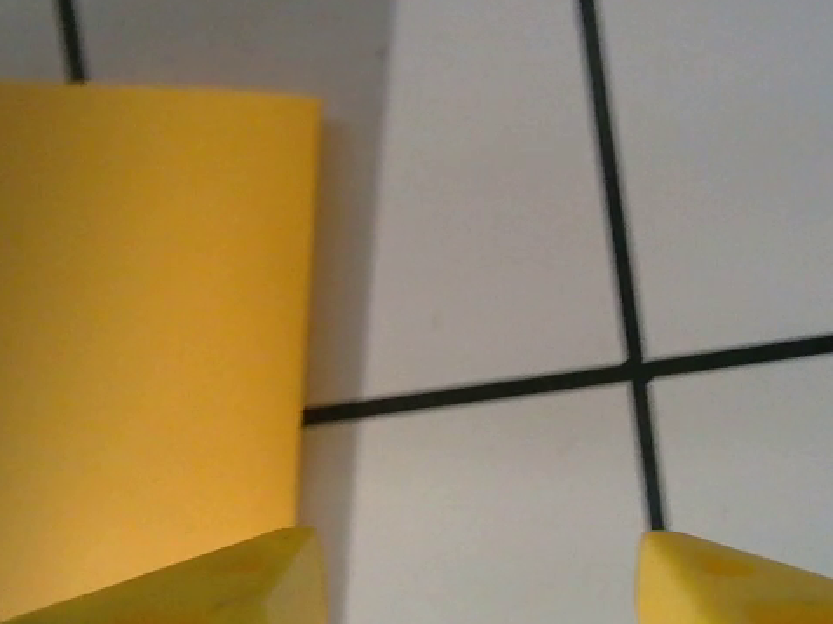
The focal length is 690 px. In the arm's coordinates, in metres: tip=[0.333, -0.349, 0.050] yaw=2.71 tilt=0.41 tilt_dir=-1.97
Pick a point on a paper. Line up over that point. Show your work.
Paper: pixel (105, 326)
Spot straight below the gripper: (479, 474)
Offset right in the image ≈ -0.075 m
Offset up in the image ≈ 0.029 m
Image right, in the arm's axes = (cos(yaw), sin(yaw)) = (cos(2.71), sin(2.71)) = (-0.908, 0.418)
Image up, in the arm's axes = (-sin(yaw), cos(yaw)) = (-0.418, -0.908)
Move = offset right · image right + offset up · image up = -0.075 · (-0.908, 0.418) + 0.029 · (-0.418, -0.908) = (0.056, -0.058) m
Target = tip + move = (0.333, -0.349) + (0.056, -0.058) = (0.389, -0.407) m
Distance to move = √(0.056² + (-0.058)²) = 0.081 m
Lined up already (within 0.02 m)? 0.081 ≥ 0.02, so no
